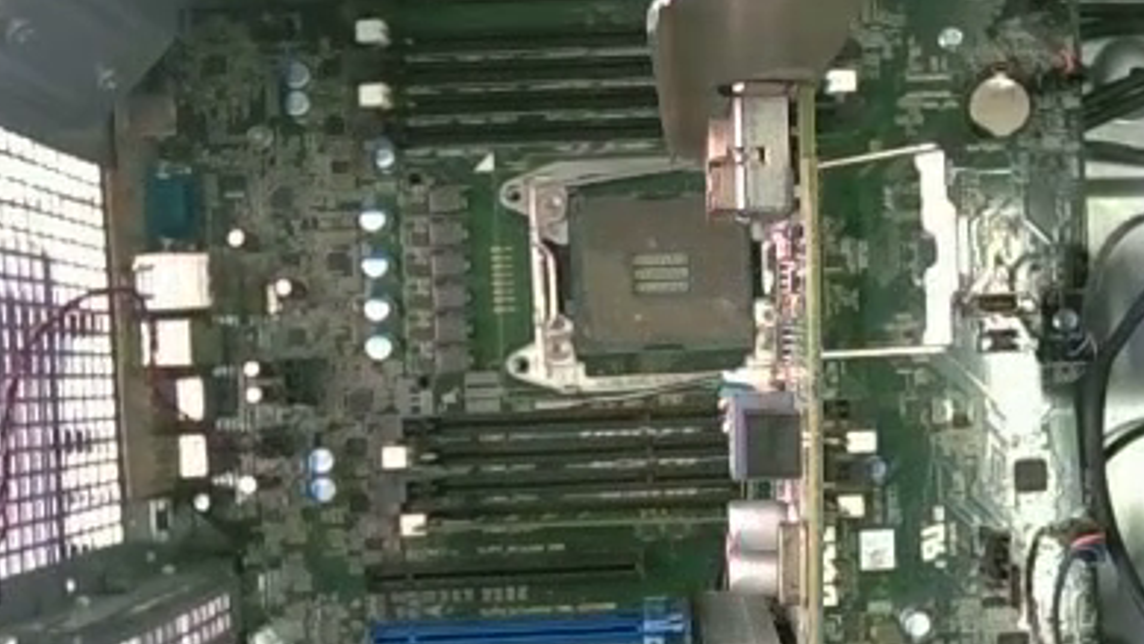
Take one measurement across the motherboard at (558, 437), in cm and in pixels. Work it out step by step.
Actual span ≈ 30.1 cm
Opposite edges: (136, 457), (1071, 414)
Span in the image = √((1071 − 136)² + (457 − 414)²) = 936 px
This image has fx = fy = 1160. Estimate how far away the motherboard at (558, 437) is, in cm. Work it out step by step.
Depth = focal length × actual span ÷ span in the image = 1160 × 30.1 ÷ 936 = 37.3 cm
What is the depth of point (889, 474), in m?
0.387
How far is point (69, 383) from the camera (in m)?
0.314
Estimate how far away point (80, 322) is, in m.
0.323
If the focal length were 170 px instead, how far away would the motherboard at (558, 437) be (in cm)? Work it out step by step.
Depth = focal length × actual span ÷ span in the image = 170 × 30.1 ÷ 936 = 5.5 cm
